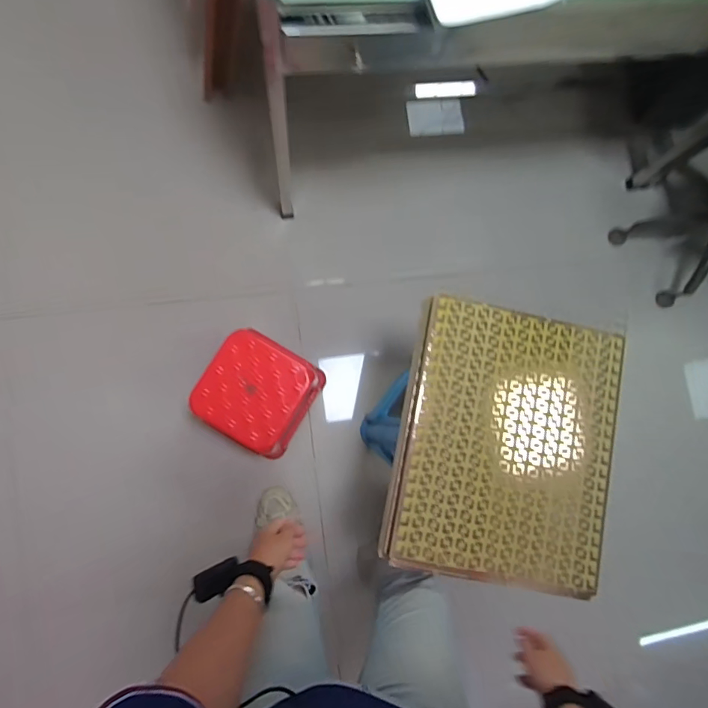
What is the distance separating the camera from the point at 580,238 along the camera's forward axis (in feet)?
4.763

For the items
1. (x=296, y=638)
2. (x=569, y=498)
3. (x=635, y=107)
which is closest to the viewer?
(x=296, y=638)

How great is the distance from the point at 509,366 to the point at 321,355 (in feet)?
3.486

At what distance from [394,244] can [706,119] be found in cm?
98.7

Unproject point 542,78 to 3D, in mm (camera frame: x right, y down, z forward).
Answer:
(653, -956, 1529)

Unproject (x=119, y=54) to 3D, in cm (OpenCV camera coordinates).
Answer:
(-85.7, -109.5, 161.0)

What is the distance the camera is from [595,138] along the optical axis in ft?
4.766

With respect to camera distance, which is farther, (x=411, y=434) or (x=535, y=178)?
(x=535, y=178)

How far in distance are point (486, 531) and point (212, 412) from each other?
0.642 metres

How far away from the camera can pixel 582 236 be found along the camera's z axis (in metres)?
1.446

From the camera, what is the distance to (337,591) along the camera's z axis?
1204 mm

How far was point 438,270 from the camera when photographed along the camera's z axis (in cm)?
174.2

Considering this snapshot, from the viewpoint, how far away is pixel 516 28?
157.8 centimetres

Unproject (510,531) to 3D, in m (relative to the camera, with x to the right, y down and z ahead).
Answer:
(0.287, 0.325, 0.810)

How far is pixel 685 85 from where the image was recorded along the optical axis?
4.106 feet

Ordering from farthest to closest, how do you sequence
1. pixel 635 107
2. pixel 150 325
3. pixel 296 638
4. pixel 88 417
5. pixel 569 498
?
1. pixel 150 325
2. pixel 88 417
3. pixel 635 107
4. pixel 569 498
5. pixel 296 638

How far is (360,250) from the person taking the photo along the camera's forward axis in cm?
172.2

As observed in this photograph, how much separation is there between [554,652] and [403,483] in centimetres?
32.8

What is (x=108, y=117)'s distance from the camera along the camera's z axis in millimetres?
1716

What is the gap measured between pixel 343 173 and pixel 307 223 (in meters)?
0.232

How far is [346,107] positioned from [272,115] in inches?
32.10

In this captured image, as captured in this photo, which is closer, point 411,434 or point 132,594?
point 411,434

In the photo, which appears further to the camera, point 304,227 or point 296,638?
point 304,227
